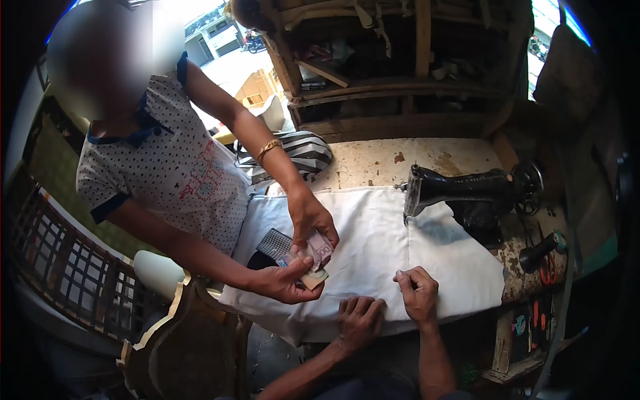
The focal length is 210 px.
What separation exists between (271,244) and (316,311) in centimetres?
21.7

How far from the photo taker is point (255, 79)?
2.449 metres

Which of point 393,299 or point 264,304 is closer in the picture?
point 393,299

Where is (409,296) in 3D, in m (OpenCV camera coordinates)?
(0.176, 0.175, 0.334)

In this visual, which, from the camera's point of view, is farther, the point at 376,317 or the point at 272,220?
the point at 272,220

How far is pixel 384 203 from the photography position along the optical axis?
53.3 cm

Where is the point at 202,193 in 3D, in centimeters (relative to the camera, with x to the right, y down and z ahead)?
(-26.4, -2.5, 41.6)

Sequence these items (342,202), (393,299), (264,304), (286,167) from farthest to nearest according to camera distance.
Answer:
(342,202), (264,304), (393,299), (286,167)

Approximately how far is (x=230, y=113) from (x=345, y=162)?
0.405 metres

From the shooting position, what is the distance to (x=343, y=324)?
37.4 cm

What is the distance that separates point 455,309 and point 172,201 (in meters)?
0.666

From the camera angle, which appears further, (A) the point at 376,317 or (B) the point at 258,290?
(A) the point at 376,317

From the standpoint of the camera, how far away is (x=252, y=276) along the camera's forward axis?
0.303 metres

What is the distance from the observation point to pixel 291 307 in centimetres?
43.5

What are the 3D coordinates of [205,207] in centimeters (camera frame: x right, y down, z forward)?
(-28.4, 0.7, 46.4)

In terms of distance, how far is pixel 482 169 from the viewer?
50.0cm

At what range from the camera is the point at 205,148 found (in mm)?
394

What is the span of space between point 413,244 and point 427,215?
9.3cm

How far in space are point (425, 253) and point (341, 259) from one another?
20.6 centimetres

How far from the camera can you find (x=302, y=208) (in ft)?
1.056

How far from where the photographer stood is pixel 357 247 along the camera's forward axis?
490mm

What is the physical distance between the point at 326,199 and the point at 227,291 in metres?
0.393

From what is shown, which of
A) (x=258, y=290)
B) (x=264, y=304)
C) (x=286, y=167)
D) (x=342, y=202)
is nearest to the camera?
(x=258, y=290)
